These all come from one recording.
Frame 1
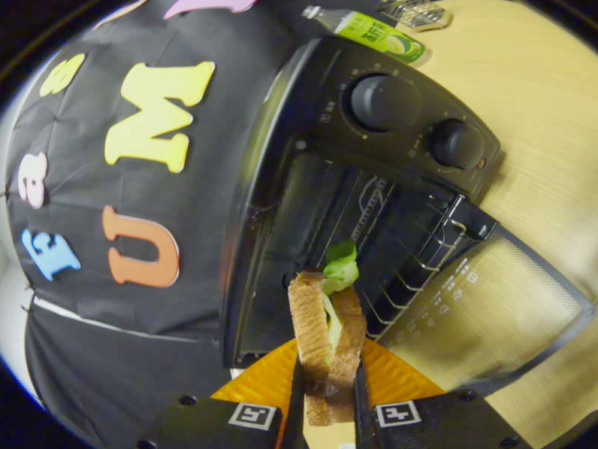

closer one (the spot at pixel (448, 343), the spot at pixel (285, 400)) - the spot at pixel (285, 400)
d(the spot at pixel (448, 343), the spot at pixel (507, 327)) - 6.6 centimeters
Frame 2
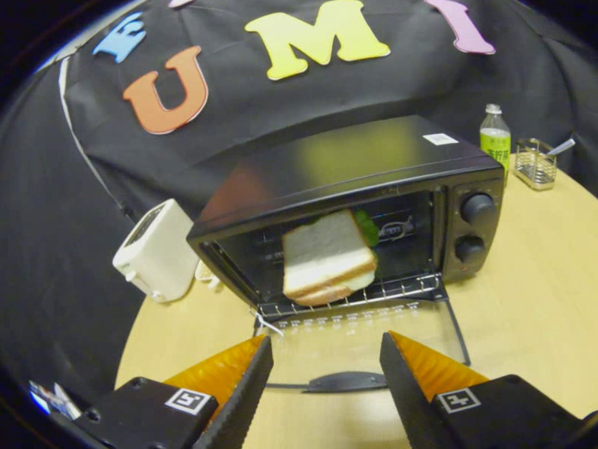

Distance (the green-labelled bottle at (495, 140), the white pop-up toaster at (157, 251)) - 68.2 centimeters
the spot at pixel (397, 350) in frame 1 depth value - 22.6 centimeters
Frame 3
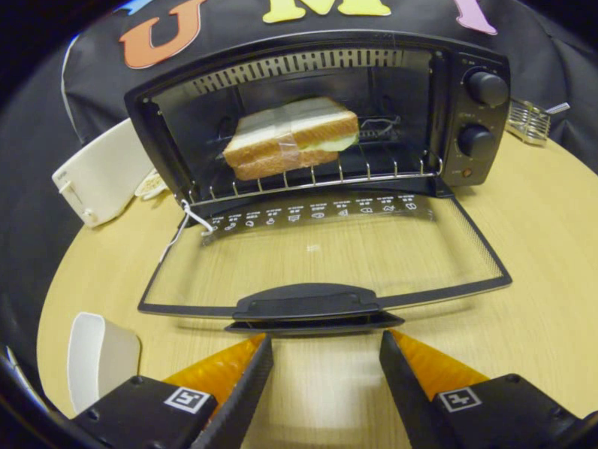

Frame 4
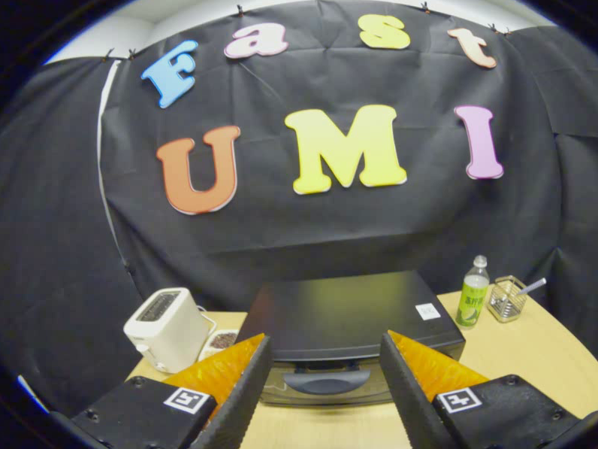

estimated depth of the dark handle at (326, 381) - 22.9 centimeters
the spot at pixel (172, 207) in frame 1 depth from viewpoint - 61.9 centimeters
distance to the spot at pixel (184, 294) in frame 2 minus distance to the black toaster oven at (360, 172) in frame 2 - 24.6 centimeters
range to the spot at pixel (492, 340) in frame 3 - 10.7 centimeters
